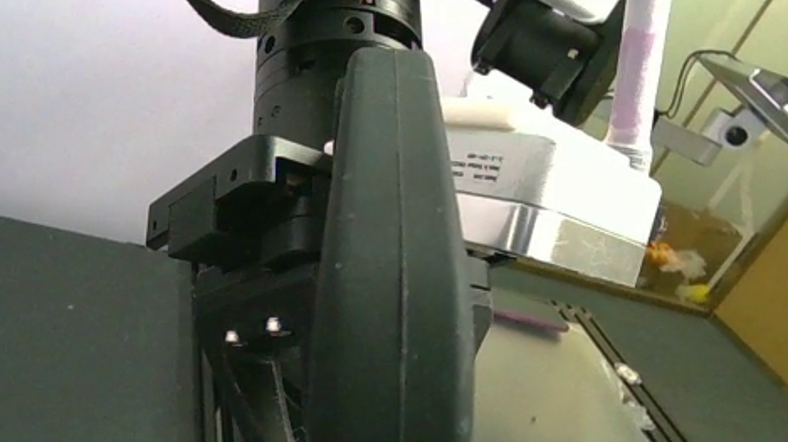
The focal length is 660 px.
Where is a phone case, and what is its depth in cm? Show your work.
Position in the image: (392, 345)
Edges: (311, 342), (472, 352)
Span in the image = √((472 − 311)² + (352 − 342)²) = 161 px
Real span ≈ 1.4 cm
Depth = focal length × real span / span in the image = 660 × 1.4 / 161 = 5.7 cm
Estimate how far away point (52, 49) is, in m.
0.612
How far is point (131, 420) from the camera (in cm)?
49.0
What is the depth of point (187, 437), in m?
0.497
